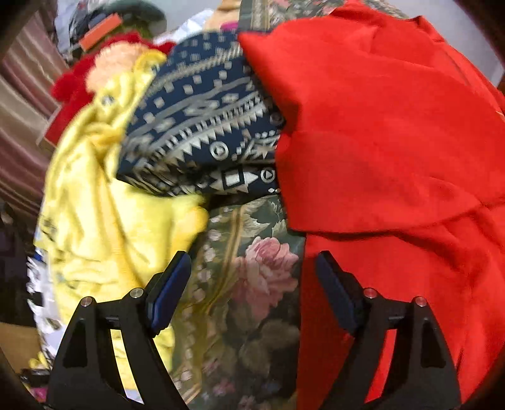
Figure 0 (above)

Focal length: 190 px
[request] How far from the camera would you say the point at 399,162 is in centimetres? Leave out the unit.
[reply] 10.1
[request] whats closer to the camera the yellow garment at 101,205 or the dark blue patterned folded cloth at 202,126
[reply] dark blue patterned folded cloth
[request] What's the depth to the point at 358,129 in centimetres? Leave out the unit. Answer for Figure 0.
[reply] 11.0
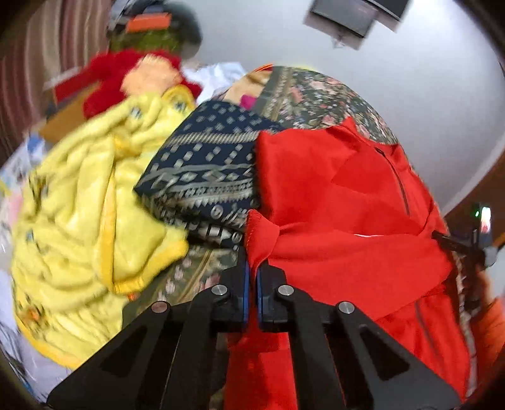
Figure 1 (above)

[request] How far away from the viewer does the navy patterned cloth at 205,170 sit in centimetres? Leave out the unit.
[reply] 21.0
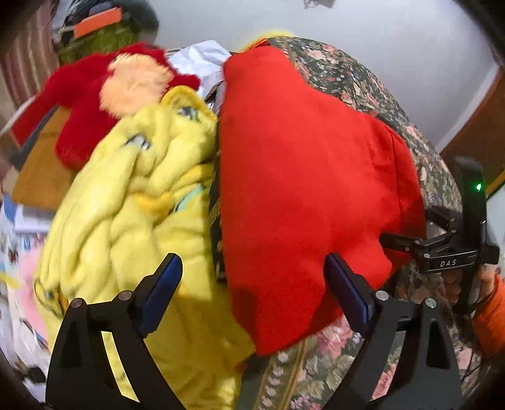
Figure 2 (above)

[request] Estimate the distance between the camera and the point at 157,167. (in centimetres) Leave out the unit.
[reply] 16.0
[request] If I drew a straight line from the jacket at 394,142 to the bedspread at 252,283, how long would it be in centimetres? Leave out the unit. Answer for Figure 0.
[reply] 14.2
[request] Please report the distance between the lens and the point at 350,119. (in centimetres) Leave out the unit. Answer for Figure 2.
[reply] 16.7
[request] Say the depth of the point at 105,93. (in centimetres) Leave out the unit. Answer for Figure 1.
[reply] 23.9
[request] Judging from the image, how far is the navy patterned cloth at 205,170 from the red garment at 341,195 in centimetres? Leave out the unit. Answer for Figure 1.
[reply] 19.3
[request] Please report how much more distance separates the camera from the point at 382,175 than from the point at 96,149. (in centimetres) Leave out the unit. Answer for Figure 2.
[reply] 3.7
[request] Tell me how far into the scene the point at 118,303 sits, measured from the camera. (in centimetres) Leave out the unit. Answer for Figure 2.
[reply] 5.8
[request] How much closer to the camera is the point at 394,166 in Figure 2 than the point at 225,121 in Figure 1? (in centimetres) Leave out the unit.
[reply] 11.0
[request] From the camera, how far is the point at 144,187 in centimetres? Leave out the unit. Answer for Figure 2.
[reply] 14.4
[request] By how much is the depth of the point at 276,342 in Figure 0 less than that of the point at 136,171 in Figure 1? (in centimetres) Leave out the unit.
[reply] 12.0
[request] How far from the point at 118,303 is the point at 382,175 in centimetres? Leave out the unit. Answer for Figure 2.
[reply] 23.2
